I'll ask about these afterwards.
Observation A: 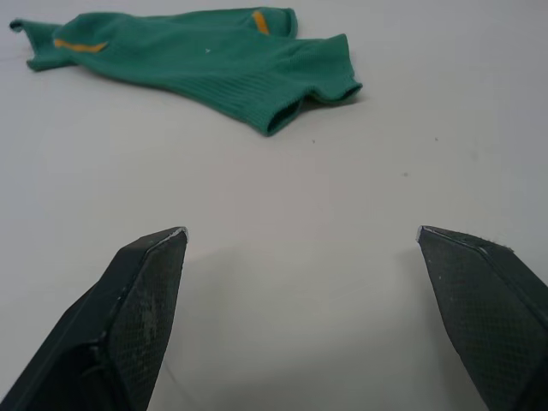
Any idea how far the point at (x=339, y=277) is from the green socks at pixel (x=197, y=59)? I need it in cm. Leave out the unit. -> 18.5
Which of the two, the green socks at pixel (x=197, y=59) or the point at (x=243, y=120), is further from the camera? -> green socks at pixel (x=197, y=59)
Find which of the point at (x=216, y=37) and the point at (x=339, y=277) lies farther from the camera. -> point at (x=216, y=37)
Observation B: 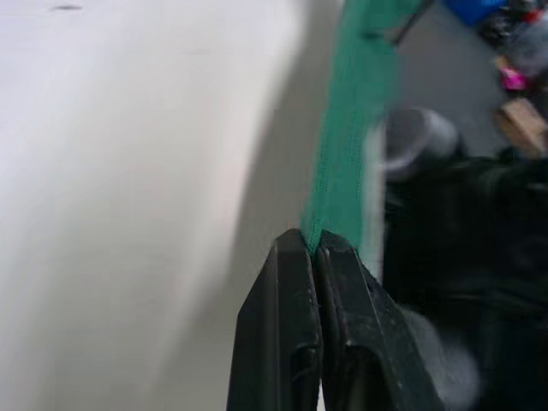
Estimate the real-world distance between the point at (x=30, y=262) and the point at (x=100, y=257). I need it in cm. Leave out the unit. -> 2.3
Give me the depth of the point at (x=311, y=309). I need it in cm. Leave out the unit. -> 6.1
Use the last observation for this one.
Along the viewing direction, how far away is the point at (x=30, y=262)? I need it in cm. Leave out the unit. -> 11.7
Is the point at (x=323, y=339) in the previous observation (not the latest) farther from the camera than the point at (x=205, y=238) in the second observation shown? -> No
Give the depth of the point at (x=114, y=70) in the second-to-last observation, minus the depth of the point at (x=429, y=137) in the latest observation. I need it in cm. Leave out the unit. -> -13.3
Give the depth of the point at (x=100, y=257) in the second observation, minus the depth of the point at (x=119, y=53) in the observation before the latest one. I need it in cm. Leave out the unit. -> -11.6
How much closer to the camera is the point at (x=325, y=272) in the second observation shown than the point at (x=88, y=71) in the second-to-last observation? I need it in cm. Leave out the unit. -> 18.1
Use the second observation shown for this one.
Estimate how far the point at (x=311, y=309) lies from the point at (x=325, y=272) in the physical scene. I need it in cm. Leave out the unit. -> 1.0
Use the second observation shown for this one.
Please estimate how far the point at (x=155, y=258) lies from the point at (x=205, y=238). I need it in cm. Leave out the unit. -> 2.1
